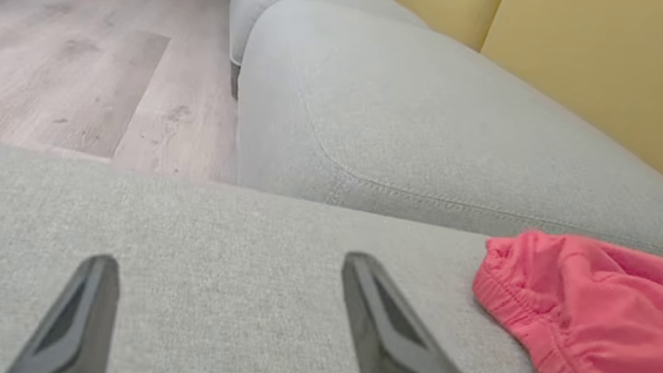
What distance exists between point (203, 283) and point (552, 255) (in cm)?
17.8

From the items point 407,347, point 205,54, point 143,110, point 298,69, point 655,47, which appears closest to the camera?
point 407,347

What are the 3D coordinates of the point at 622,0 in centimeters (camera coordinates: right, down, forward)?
(52.9, -34.2, 118.5)

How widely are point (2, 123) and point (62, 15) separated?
3.691ft

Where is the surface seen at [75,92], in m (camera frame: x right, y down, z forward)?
(-0.672, -0.254, 1.445)

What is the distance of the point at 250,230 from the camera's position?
1.092ft

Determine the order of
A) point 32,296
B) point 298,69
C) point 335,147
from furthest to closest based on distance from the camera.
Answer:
point 298,69
point 335,147
point 32,296

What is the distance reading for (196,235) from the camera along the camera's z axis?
307 mm

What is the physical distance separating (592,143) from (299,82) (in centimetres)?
41.1

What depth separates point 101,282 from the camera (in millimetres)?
91

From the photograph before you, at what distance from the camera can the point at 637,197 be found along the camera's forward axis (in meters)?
0.717

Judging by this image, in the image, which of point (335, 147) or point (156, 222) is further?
point (335, 147)

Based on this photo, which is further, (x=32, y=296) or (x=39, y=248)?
(x=39, y=248)

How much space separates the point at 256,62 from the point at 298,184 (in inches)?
25.15

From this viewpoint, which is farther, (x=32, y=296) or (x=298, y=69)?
(x=298, y=69)

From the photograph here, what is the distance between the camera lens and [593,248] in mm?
316

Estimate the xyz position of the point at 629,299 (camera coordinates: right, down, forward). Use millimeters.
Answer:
(128, 50, 271)

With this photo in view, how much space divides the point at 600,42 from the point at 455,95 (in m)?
0.508

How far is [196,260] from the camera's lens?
0.280m

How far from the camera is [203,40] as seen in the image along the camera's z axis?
2336mm

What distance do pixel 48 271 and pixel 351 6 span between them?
1.479 m

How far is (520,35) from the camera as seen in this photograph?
151.0cm

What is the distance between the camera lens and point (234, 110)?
5.551 ft
